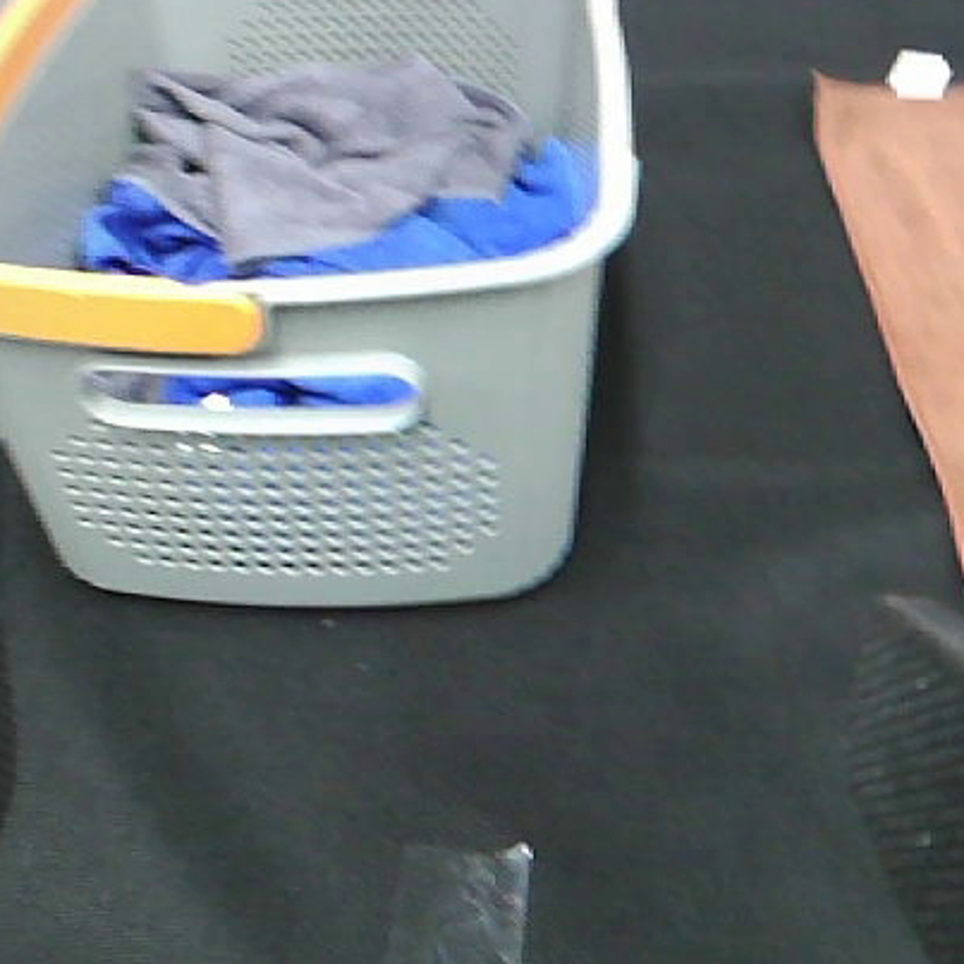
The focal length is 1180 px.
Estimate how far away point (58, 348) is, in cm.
40.1
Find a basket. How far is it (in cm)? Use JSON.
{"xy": [434, 493], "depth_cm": 45.0}
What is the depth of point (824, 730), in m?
0.458
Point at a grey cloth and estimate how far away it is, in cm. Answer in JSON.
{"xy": [302, 159], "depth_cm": 67.8}
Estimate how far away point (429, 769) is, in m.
0.456
